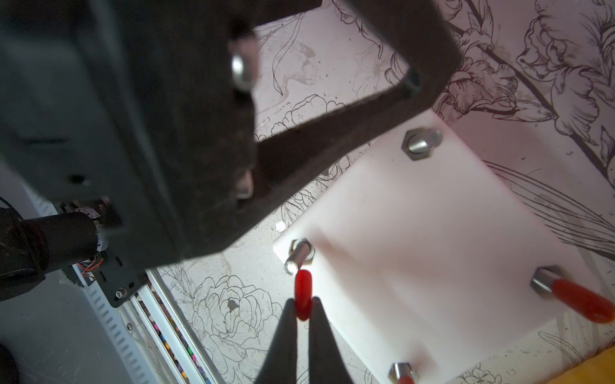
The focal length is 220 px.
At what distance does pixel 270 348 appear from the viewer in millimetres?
68

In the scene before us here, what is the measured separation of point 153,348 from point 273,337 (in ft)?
1.116

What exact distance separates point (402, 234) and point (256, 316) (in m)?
0.220

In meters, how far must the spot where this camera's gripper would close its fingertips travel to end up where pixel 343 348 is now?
0.031

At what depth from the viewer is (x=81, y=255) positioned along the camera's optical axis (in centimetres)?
27.5

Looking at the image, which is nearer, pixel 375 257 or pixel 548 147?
pixel 375 257

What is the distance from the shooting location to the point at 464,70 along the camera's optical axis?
0.188 m

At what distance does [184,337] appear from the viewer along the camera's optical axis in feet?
0.942

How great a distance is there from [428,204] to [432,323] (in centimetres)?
5.6

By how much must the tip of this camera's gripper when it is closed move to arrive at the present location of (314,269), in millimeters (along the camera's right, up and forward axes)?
(7, 8, 25)

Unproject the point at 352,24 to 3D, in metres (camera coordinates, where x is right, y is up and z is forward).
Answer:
(0.049, 0.146, 0.207)

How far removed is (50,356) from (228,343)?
0.334 meters

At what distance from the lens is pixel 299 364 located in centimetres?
24.8

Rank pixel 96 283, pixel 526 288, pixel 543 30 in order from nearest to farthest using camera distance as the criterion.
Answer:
pixel 526 288 → pixel 543 30 → pixel 96 283

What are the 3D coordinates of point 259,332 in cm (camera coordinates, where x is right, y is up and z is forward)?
(-5.0, -16.0, 25.9)

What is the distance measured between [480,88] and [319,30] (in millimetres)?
154

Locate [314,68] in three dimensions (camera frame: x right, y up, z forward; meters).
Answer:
(0.013, 0.113, 0.218)

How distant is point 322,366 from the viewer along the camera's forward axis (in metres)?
0.060

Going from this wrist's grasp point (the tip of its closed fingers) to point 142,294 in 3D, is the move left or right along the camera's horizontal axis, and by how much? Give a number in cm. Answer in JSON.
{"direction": "left", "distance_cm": 22.0}

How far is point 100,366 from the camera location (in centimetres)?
32.6

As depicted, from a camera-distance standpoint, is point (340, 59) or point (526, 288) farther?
point (340, 59)

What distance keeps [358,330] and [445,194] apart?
7.9cm

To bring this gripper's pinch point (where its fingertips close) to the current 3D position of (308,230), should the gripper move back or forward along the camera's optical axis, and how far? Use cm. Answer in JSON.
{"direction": "forward", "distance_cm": 2.4}

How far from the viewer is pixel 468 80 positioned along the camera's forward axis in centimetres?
18.8

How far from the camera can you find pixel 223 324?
0.271 m

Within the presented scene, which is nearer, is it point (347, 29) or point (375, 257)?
point (375, 257)

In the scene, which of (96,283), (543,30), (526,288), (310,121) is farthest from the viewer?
(96,283)
